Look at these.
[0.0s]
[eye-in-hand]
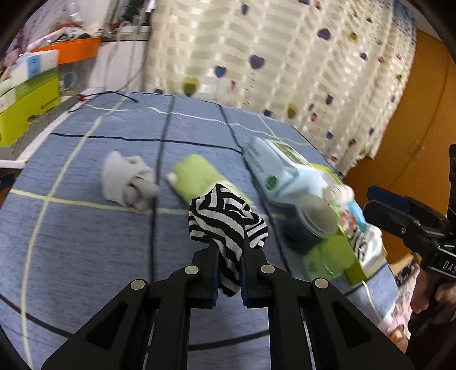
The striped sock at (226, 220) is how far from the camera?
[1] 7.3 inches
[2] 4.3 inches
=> [2] 4.3 inches
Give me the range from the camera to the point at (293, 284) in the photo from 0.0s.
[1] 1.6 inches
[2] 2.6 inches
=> [2] 2.6 inches
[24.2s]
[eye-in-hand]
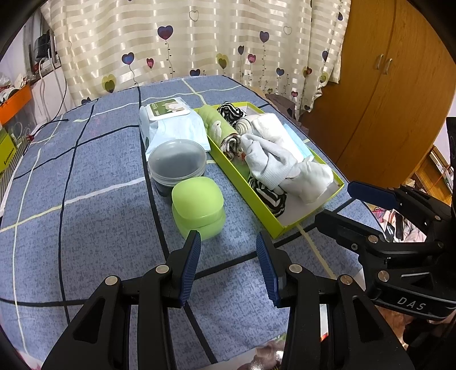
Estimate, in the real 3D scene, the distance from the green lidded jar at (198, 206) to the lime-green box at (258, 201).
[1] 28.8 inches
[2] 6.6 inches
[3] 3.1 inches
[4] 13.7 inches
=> [3] 3.1 inches
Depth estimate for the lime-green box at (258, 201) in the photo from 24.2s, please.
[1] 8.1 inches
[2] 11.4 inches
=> [1] 8.1 inches
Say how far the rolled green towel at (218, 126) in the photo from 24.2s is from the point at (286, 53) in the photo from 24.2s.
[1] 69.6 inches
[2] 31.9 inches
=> [2] 31.9 inches
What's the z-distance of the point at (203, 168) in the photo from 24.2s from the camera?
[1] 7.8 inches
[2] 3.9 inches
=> [1] 7.8 inches
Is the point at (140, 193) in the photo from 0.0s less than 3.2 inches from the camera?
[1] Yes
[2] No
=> [2] No
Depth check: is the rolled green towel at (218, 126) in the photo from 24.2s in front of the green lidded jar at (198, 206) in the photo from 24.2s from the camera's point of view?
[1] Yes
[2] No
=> [2] No
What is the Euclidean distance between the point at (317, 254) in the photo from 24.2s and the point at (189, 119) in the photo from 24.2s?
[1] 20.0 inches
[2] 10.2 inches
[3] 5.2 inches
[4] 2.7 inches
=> [2] 10.2 inches
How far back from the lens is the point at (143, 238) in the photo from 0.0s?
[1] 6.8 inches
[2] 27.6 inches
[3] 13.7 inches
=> [1] 6.8 inches
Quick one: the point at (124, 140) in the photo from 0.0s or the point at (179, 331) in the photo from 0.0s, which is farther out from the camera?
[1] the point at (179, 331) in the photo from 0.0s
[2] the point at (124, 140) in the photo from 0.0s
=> [2] the point at (124, 140) in the photo from 0.0s
